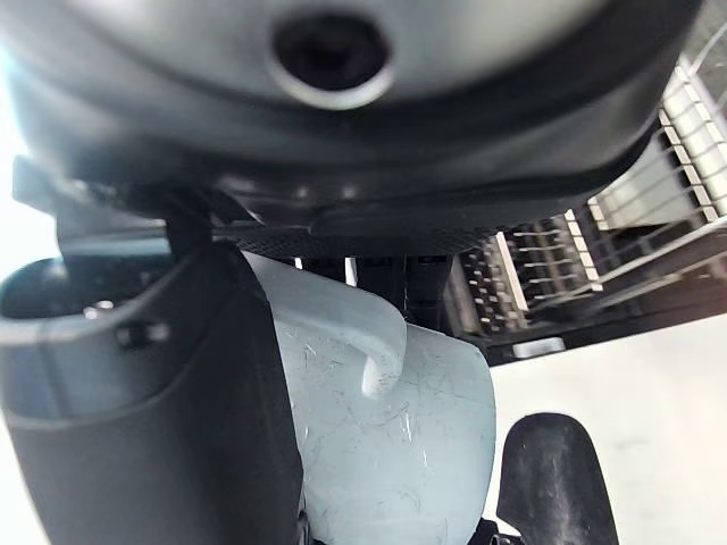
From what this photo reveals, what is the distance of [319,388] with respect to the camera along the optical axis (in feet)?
0.289

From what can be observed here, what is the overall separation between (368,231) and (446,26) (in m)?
0.038

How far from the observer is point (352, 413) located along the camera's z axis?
0.091 m

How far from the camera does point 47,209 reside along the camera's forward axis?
46mm

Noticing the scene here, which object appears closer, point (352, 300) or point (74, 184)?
point (74, 184)

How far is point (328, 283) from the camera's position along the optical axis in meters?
0.083

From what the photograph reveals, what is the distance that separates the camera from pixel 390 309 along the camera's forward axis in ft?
0.283

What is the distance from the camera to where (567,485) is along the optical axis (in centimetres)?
9.1

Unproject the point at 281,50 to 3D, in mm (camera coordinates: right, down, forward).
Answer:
(-10, -27, 40)

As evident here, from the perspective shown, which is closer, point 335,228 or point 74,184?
point 74,184

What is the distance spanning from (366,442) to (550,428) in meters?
0.054

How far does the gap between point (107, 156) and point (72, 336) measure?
0.024 m

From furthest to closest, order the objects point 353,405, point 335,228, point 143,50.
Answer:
1. point 353,405
2. point 335,228
3. point 143,50

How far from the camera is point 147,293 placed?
4.2 centimetres

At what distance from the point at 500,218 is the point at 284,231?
0.141 ft

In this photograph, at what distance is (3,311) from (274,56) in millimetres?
43

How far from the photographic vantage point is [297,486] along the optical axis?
0.076 metres

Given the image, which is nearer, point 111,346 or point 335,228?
point 111,346

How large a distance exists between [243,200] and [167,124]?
15 mm

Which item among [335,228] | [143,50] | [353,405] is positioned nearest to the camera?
[143,50]

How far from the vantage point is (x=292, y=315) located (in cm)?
7.7

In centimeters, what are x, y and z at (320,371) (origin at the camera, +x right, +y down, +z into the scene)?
(-1.1, 2.2, 8.8)

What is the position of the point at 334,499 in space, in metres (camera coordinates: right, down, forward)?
(-0.007, 0.056, 0.090)
